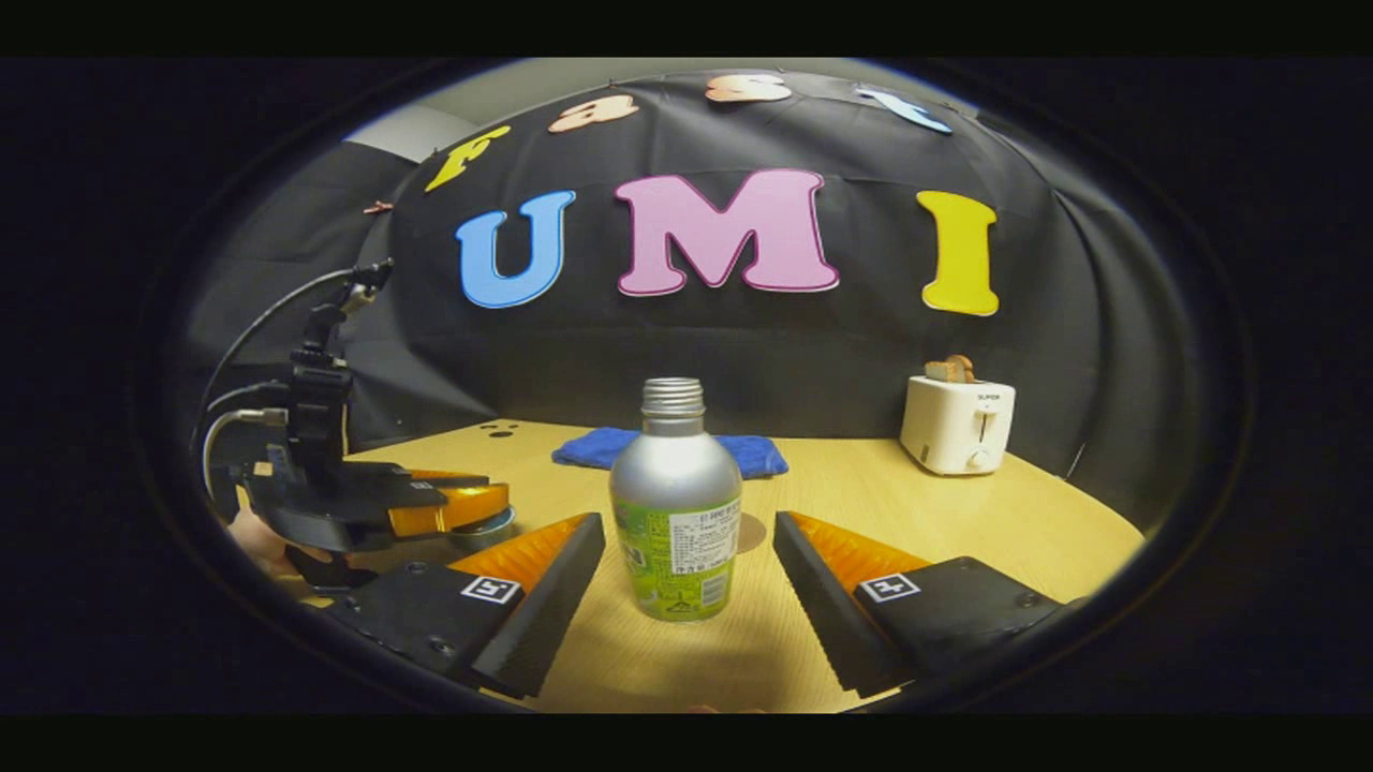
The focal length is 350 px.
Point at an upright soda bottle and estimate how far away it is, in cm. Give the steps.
Position in the image: (675, 504)
Edges: (611, 500), (740, 500)
Apparent size = 740 - 611 = 129 px
True size: about 6.6 cm
Distance = focal length * true size / apparent size = 350 * 6.6 / 129 = 17.9 cm
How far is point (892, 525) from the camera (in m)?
0.301
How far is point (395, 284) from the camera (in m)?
0.724
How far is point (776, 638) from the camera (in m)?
0.176
